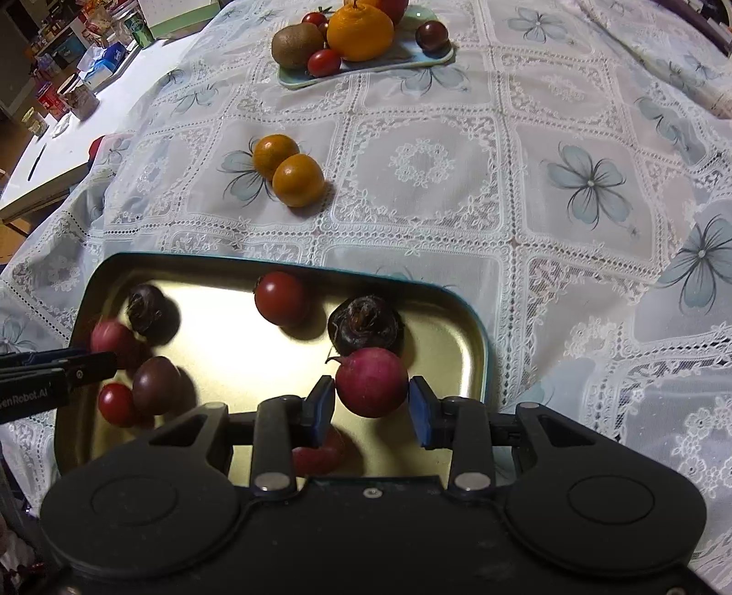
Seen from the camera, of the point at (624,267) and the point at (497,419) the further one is the point at (624,267).
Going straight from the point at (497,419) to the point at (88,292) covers thirty-one centimetres.
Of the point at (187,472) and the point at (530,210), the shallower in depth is the point at (187,472).
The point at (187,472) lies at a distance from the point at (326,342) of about sixteen centimetres.
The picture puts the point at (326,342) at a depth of twenty-two centimetres.
